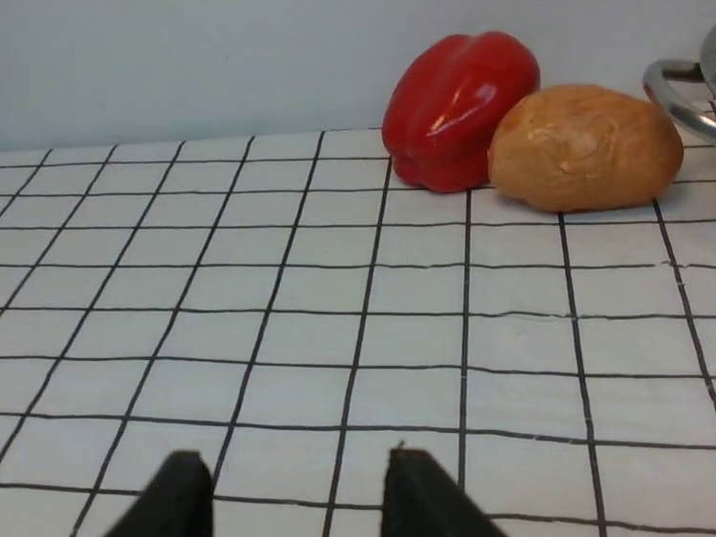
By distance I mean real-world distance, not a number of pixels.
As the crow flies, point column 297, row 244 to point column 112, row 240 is 4.0 in.
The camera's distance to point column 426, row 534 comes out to 3.6 in.
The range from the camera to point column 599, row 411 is 13.0 in.
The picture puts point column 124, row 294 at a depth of 16.3 in.
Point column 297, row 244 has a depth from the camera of 17.3 in.
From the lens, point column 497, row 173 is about 17.1 in away.
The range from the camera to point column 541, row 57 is 20.5 in.
